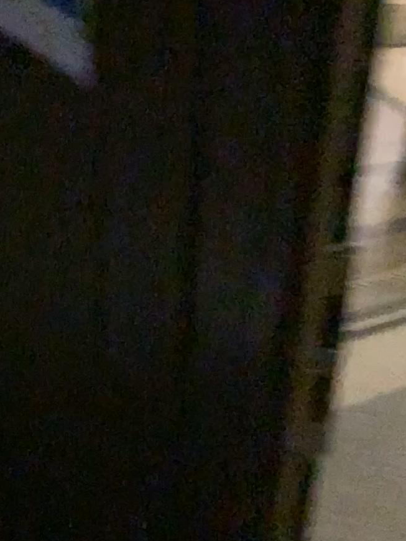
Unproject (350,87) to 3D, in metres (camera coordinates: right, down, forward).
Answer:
(0.11, -0.13, 0.72)

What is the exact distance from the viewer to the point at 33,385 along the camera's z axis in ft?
4.61

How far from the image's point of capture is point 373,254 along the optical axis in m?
3.47

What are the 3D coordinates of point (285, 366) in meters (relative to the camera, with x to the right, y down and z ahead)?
(0.07, 0.08, 0.81)

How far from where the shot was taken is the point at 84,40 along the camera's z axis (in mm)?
1034

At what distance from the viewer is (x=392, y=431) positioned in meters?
2.53

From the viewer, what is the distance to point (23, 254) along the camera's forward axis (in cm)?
136

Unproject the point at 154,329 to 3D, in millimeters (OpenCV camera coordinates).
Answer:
(-50, 61, 1024)

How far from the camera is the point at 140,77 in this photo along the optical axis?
950mm

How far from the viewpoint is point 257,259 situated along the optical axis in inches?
32.4

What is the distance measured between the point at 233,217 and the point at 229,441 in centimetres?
23

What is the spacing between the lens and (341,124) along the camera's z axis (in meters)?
0.72

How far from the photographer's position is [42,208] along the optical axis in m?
1.26
